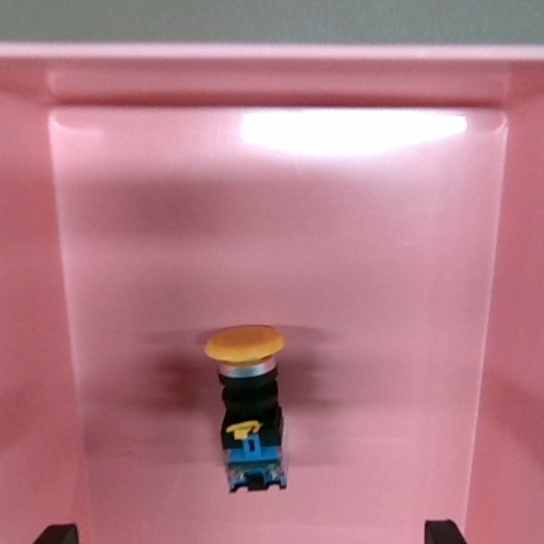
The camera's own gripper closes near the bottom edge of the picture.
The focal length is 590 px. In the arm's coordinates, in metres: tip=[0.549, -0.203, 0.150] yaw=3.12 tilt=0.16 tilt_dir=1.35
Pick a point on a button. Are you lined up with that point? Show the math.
Button: at (245, 408)
Where the gripper would land: (275, 371)
Gap right in the picture ≈ -0.016 m
Gap up in the picture ≈ -0.017 m
Picture right, in the arm's axes = (cos(yaw), sin(yaw)) = (cos(3.12), sin(3.12)) = (-1.000, 0.022)
Picture up, in the arm's axes = (-sin(yaw), cos(yaw)) = (-0.022, -1.000)
Move = gap right × picture right + gap up × picture up = -0.016 × (-1.000, 0.022) + (-0.017) × (-0.022, -1.000) = (0.016, 0.017) m
Target = tip + move = (0.549, -0.203) + (0.016, 0.017) = (0.565, -0.186) m
Distance to move = √(0.016² + 0.017²) = 0.023 m
Lined up (within 0.02 m)? 0.023 ≥ 0.02, so no
